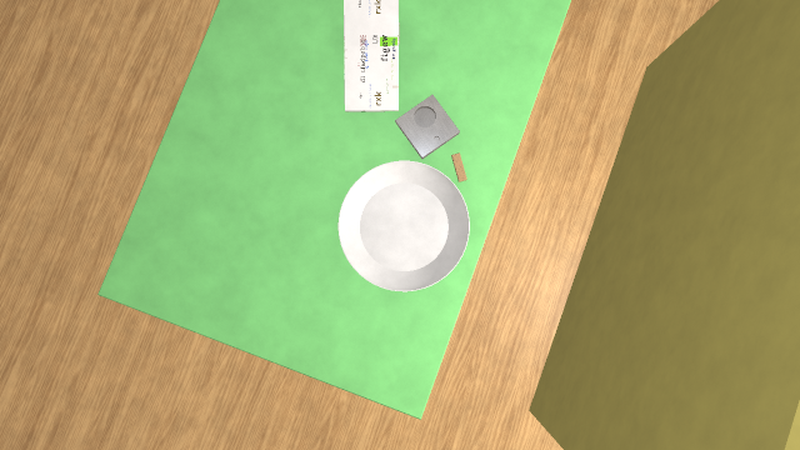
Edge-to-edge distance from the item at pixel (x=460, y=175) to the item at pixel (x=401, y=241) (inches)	0.9
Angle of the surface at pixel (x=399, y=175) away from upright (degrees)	58
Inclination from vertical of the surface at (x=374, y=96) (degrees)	79
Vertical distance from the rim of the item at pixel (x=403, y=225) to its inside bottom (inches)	1.0
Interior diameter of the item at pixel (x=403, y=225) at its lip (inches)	9.0
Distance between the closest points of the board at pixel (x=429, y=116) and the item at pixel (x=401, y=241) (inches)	0.7
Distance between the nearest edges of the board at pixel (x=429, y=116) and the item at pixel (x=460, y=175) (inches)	1.0
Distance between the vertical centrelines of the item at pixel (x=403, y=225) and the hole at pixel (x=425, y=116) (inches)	8.0
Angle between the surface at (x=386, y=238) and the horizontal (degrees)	0
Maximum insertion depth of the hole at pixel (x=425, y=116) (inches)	0.5
